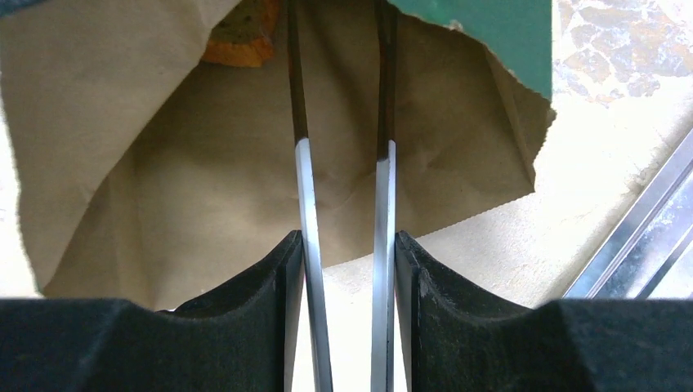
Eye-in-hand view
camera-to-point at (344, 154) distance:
242 mm
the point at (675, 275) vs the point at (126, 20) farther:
the point at (675, 275)
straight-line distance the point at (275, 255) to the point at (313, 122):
147 mm
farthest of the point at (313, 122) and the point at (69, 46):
the point at (313, 122)
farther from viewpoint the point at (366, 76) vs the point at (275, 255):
the point at (366, 76)
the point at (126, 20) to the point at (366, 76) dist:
171 mm
